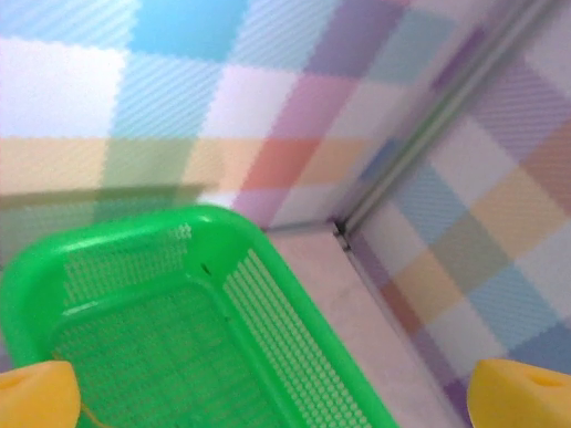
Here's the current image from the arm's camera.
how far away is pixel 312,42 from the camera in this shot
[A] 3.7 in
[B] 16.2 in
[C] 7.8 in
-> B
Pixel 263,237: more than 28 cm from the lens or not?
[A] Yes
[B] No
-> A
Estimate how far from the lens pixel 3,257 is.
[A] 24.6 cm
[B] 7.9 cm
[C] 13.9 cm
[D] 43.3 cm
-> D
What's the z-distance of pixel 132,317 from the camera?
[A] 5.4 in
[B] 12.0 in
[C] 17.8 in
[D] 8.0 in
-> C
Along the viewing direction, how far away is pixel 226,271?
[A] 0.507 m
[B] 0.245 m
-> A
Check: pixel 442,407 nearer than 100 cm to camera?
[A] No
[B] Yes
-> B
